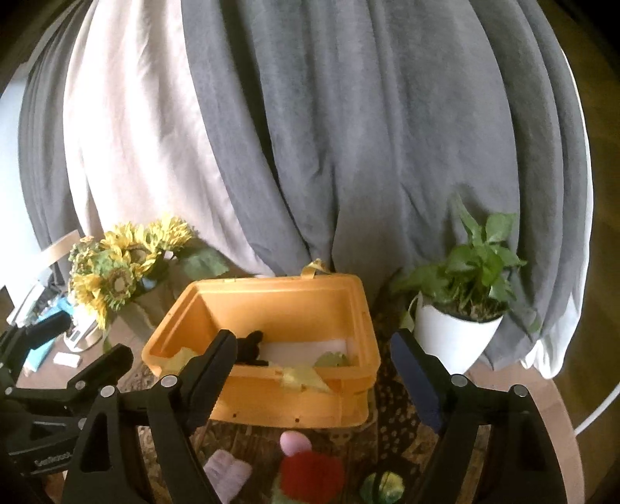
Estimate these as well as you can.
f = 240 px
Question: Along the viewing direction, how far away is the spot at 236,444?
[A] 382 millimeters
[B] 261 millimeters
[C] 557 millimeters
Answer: B

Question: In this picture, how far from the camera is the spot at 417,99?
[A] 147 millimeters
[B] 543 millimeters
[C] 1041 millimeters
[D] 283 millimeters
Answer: D

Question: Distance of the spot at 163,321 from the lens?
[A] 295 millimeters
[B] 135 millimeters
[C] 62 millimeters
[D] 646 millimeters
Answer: A

